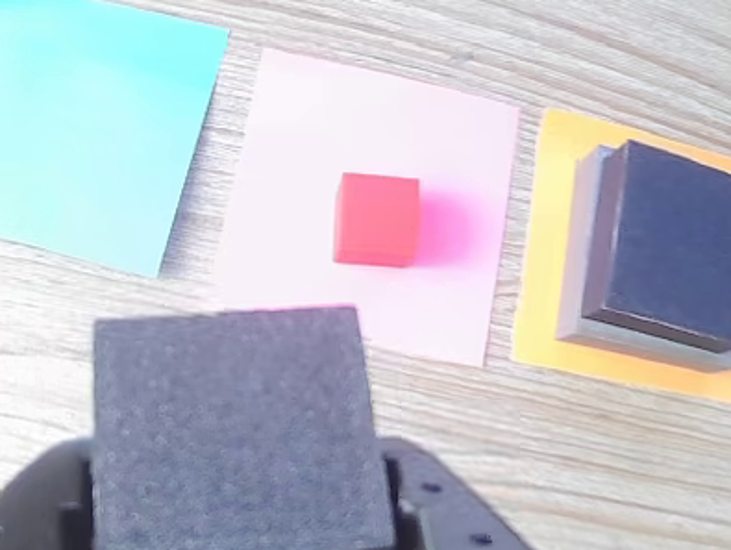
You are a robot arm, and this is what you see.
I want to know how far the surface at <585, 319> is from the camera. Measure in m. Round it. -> ~0.30 m
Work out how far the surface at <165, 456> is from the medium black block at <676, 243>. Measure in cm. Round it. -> ~23 cm
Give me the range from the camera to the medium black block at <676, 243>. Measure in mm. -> ~288 mm
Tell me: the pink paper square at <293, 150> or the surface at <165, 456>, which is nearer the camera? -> the surface at <165, 456>
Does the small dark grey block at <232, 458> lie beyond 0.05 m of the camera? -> yep
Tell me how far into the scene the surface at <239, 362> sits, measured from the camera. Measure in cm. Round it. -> ~12 cm
